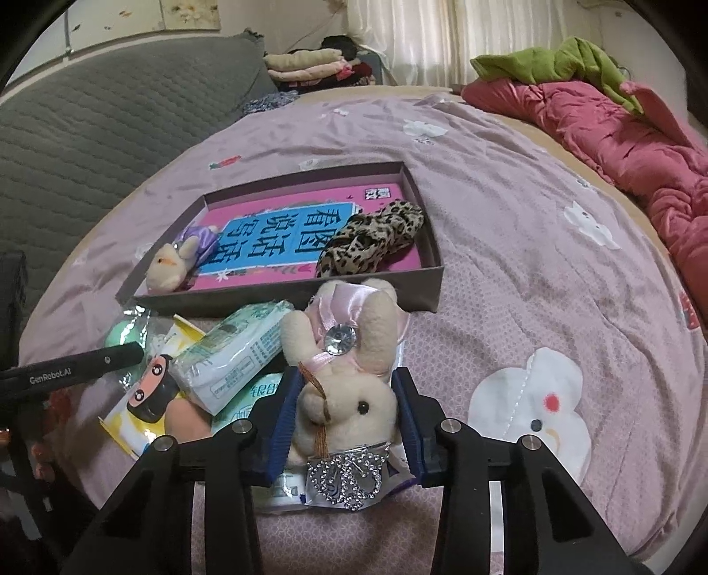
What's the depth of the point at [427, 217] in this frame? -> 20.7 centimeters
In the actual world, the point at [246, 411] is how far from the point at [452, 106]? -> 77.8 centimeters
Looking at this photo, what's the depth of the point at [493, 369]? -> 14.5 centimeters
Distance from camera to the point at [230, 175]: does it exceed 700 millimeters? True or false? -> false
